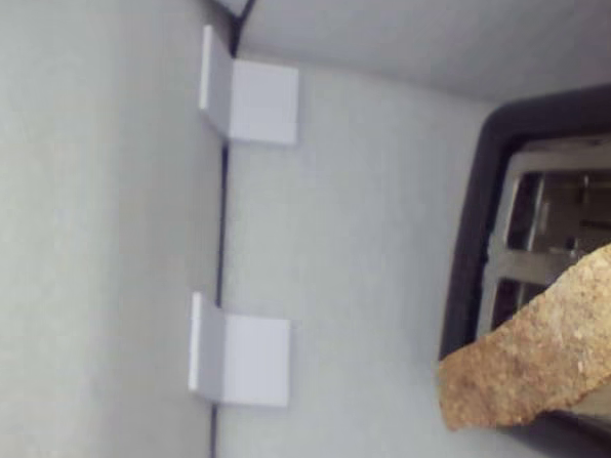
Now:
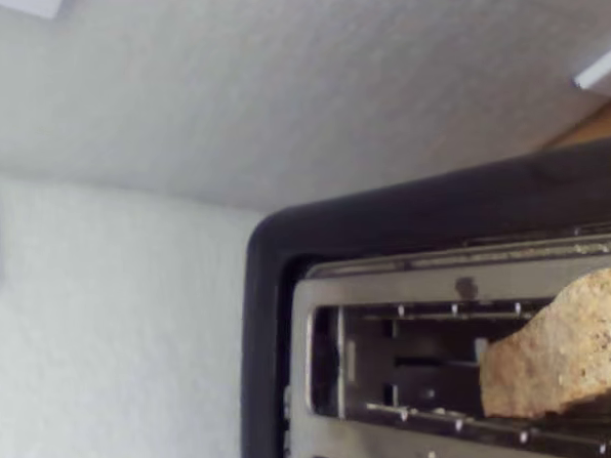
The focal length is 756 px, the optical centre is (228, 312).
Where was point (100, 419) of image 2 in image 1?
[354, 247]
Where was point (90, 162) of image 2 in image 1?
[372, 55]
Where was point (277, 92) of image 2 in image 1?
[528, 6]
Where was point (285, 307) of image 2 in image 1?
[501, 172]
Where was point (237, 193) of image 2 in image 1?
[486, 84]
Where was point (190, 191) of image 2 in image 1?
[447, 81]
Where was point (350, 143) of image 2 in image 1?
[589, 48]
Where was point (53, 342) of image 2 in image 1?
[328, 188]
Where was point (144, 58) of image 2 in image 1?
out of view
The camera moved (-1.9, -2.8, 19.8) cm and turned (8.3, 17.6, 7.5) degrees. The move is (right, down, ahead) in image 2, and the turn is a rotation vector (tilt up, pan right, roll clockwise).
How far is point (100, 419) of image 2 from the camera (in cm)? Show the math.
Same point in image 1: (354, 247)
Lens distortion: small
With the camera's turn undone = (354, 247) rotated by (-8.3, -17.6, -7.5) degrees = (118, 357)
Parallax in y = 357 − 419 = -62 px
Pixels from centre = 357 − 312 = 45 px
Depth = (focal length × move down − pixels from centre × move ahead) / parallax = (756 × (-2.8) − 45 × 19.8) / (-62) = (-2116.8 − 891) / (-62) = -3007.8 / (-62) = 48.5 cm
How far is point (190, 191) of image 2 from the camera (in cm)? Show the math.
Same point in image 1: (447, 81)
Lens distortion: small
With the camera's turn undone = (447, 81) rotated by (-8.3, -17.6, -7.5) degrees = (183, 193)
Parallax in x = 183 − 190 = -7 px, too small to triangulate
Estimated depth ≈ 55.7 cm
